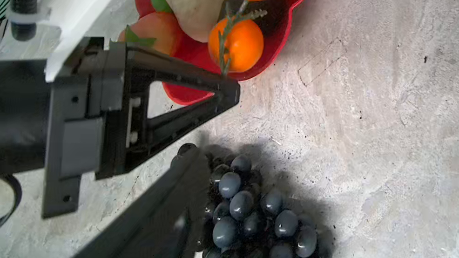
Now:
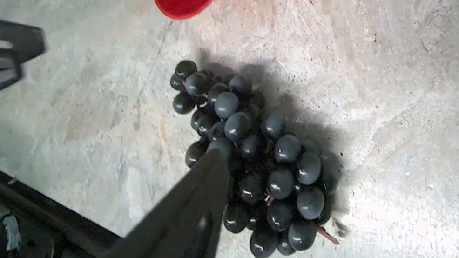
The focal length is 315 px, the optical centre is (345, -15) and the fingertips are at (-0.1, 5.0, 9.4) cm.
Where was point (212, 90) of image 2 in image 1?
[215, 172]
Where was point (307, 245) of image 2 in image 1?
out of view
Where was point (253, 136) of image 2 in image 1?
[254, 213]
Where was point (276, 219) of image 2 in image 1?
out of view
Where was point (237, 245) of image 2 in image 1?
out of view
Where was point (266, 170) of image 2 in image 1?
[267, 246]
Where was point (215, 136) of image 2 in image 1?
[220, 216]
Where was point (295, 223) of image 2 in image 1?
out of view
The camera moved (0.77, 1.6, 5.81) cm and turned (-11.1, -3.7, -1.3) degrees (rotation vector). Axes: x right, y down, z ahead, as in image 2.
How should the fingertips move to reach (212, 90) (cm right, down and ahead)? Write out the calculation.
Same point in image 1: (215, 172)
Lens distortion: small
Corrected for the turn = (215, 172) rotated by (11.1, 3.7, 1.3) degrees = (245, 92)
Disparity in x = 245 - 212 = 33 px
Pixels from centre = 245 - 345 = -100 px
Depth = (focal length * move right - pixels from centre * move ahead) / disparity = (315 * 0.77 - (-100) * 5.81) / 33 = (242.55 - (-581)) / 33 = 823.55 / 33 = 25.0 cm
Right of the camera: about -10.6 cm
Down from the camera: about 7.9 cm
Offset = (right, down, depth) - fingertips = (-10.6, 7.9, 25.0) - (-0.1, 5.0, 9.4) = (-10.5, 2.9, 15.6) cm
Between the fingers? no
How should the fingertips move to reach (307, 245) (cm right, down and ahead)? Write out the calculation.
Same point in image 1: out of view, so can't triangulate
Estimated depth: about 19.9 cm
Right of the camera: about -2.5 cm
Down from the camera: about 15.5 cm
Offset = (right, down, depth) - fingertips = (-2.5, 15.5, 19.9) - (-0.1, 5.0, 9.4) = (-2.4, 10.5, 10.5) cm
Between the fingers? no
